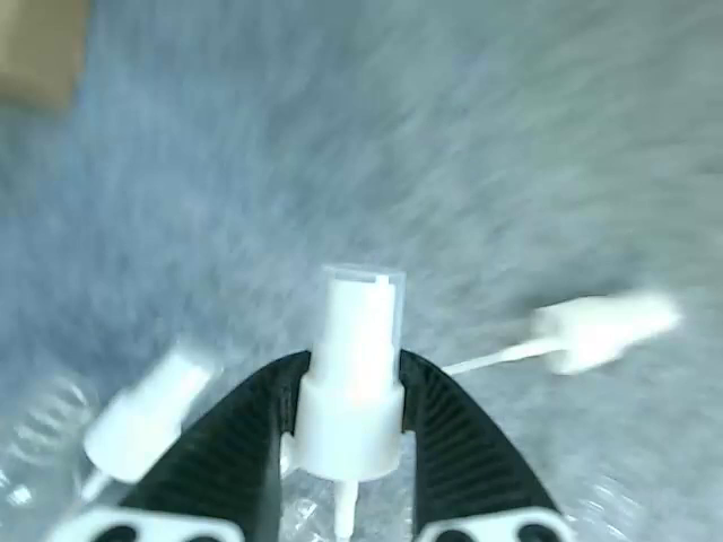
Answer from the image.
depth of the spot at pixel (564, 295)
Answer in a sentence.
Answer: The z-distance from the camera to the spot at pixel (564, 295) is 16.8 centimeters.
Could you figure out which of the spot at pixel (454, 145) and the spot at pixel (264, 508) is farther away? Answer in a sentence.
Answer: Of the spot at pixel (454, 145) and the spot at pixel (264, 508), the one sitting further away is the spot at pixel (454, 145).
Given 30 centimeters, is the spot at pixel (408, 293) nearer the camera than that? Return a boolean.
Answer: True
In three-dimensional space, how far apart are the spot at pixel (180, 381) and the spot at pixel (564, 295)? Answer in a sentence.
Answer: The 3D distance between the spot at pixel (180, 381) and the spot at pixel (564, 295) comes to 12.3 centimeters.
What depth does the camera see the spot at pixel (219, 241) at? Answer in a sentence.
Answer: In camera coordinates, the spot at pixel (219, 241) has a depth of 15.6 centimeters.
